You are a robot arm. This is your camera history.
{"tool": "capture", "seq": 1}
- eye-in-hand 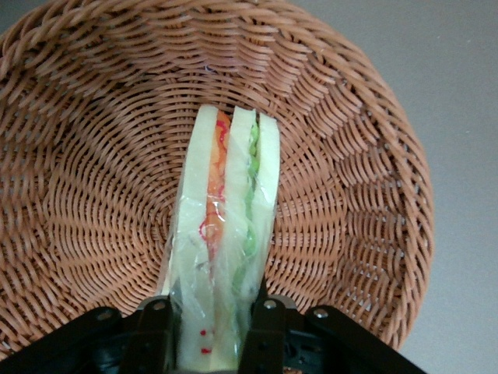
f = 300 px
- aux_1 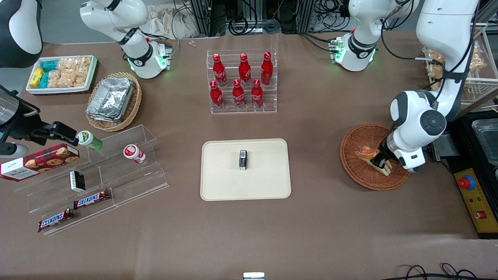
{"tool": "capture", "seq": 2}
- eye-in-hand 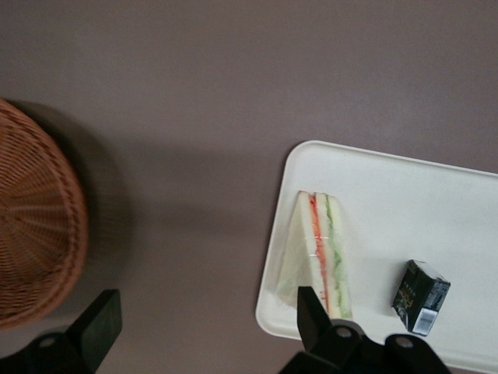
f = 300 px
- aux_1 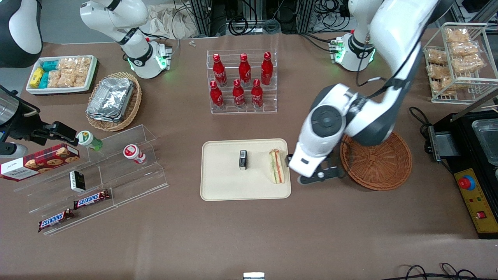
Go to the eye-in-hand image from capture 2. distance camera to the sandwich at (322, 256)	30.1 cm
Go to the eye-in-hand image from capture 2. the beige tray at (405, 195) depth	37.8 cm
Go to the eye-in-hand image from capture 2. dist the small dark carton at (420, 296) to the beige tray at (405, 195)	12.1 cm
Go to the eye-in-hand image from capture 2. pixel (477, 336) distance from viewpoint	41.2 cm
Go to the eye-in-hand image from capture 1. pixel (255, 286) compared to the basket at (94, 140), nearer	pixel (255, 286)
